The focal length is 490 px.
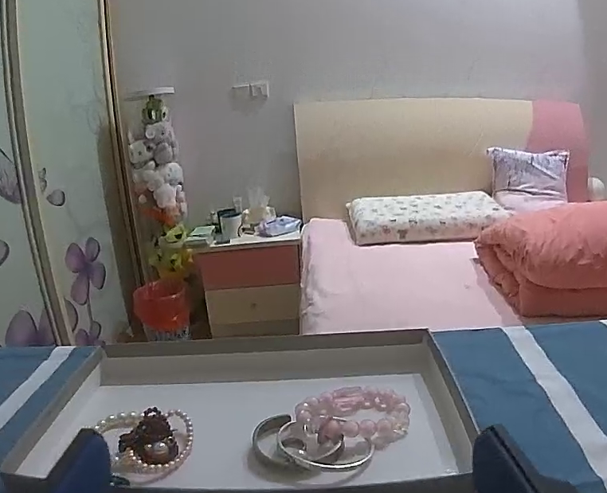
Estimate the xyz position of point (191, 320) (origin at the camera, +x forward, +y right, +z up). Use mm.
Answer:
(2259, -530, -345)

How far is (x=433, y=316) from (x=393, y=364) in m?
0.866

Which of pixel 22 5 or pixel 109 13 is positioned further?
pixel 109 13

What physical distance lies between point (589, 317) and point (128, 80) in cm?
221.2

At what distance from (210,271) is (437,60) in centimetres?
147.0

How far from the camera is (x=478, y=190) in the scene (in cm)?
225.1

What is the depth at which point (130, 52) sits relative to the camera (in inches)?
86.87

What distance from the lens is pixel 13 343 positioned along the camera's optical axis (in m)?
1.353

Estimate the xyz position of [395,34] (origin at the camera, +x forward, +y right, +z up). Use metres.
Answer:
(2.181, 0.441, 1.030)

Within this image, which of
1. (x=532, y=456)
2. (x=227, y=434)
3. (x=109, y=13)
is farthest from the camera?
(x=109, y=13)

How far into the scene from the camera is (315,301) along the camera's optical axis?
4.681ft

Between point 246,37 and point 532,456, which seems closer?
point 532,456

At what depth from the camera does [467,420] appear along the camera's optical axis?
0.307 meters

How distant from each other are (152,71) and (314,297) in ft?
4.912

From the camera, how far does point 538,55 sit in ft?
7.127

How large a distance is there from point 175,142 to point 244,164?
1.147 feet

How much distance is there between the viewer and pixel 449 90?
2236 mm

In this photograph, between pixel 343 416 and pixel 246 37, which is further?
pixel 246 37

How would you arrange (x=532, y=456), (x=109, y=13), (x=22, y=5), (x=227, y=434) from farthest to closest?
(x=109, y=13) → (x=22, y=5) → (x=227, y=434) → (x=532, y=456)

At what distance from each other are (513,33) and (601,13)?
60.4 cm

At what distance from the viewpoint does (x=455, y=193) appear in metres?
2.180

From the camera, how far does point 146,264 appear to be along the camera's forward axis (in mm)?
2391

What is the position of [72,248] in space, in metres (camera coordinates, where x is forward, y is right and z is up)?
(1.789, -0.909, 0.008)
